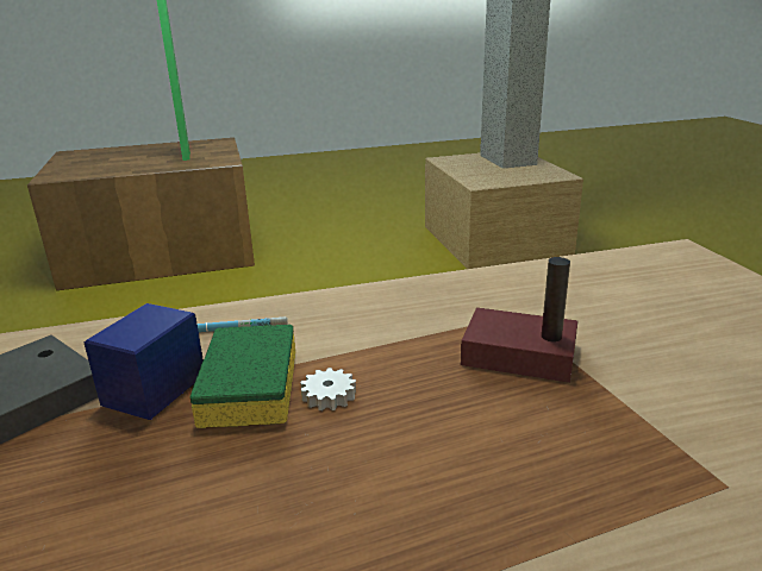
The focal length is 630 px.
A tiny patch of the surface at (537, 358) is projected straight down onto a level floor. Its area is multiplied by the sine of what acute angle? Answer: 1 deg.
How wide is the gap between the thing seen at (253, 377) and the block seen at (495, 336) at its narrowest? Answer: 0.124 meters.
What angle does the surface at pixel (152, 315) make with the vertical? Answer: 90 deg.
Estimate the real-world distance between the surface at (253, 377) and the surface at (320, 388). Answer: 0.047 meters.
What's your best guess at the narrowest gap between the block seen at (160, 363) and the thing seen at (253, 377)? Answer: 0.005 meters.
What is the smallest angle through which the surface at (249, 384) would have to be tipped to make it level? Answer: 0 deg.
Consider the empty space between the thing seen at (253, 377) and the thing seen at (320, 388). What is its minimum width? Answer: 0.008 meters.
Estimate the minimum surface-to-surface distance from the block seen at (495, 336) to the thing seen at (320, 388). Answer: 0.082 meters.
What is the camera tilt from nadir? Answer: 65 deg.
